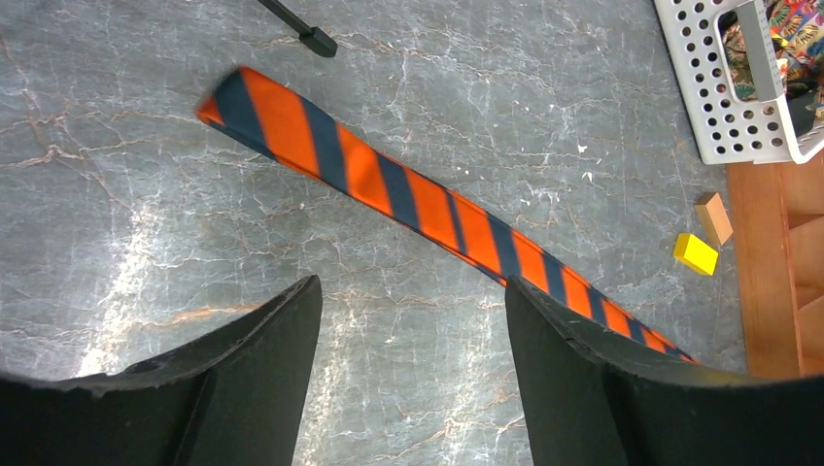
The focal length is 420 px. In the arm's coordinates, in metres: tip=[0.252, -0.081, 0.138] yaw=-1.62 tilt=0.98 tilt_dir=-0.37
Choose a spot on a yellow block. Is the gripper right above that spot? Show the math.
Yellow block: at (694, 252)
Spot straight below the gripper: (328, 269)
Error right in the picture ≈ 0.355 m
Error up in the picture ≈ 0.006 m
Picture right, in the arm's axes = (cos(yaw), sin(yaw)) = (cos(-1.62), sin(-1.62)) = (-0.049, -0.999)
Picture up, in the arm's axes = (-sin(yaw), cos(yaw)) = (0.999, -0.049)
Move = error right * picture right + error up * picture up = 0.355 * (-0.049, -0.999) + 0.006 * (0.999, -0.049) = (-0.011, -0.355) m
Goal = tip + move = (0.252, -0.081) + (-0.011, -0.355) = (0.241, -0.436) m
Distance to move = sqrt((-0.011)^2 + (-0.355)^2) = 0.355 m
Lined up (within 0.02 m)? 0.355 >= 0.02, so no
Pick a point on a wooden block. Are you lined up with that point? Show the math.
Wooden block: at (710, 211)
Spot straight below the gripper: (328, 269)
Error right in the picture ≈ 0.380 m
Error up in the picture ≈ 0.048 m
Picture right, in the arm's axes = (cos(yaw), sin(yaw)) = (cos(-1.62), sin(-1.62)) = (-0.049, -0.999)
Picture up, in the arm's axes = (-sin(yaw), cos(yaw)) = (0.999, -0.049)
Move = error right * picture right + error up * picture up = 0.380 * (-0.049, -0.999) + 0.048 * (0.999, -0.049) = (0.029, -0.382) m
Goal = tip + move = (0.252, -0.081) + (0.029, -0.382) = (0.281, -0.463) m
Distance to move = sqrt(0.029^2 + (-0.382)^2) = 0.383 m
Lined up (within 0.02 m)? 0.383 >= 0.02, so no
